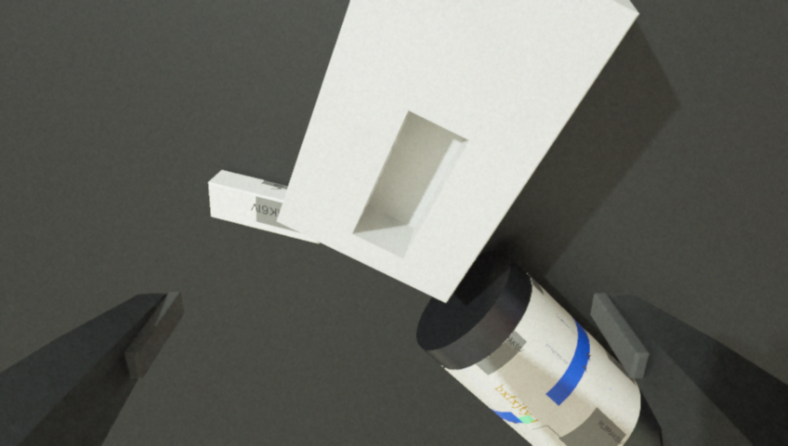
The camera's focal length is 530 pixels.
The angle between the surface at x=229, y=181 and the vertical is 1°.
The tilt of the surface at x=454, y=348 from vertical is 86°.
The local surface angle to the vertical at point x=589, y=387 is 38°.
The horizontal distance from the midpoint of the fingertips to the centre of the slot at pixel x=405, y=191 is 0.033 metres.
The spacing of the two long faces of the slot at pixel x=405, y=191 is 0.024 metres.
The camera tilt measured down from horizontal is 55°.
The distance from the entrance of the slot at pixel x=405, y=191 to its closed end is 0.024 metres.
